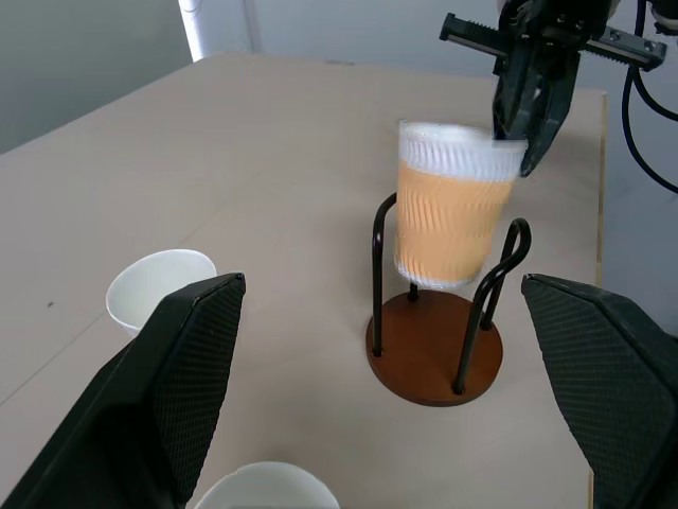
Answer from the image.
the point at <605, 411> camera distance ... 7.2 centimeters.
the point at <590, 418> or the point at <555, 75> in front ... The point at <590, 418>.
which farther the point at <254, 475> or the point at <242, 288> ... The point at <254, 475>.
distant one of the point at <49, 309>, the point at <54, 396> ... The point at <49, 309>.
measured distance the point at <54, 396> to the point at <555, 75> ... 40.6 centimeters.
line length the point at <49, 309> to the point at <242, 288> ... 37.5 centimeters.
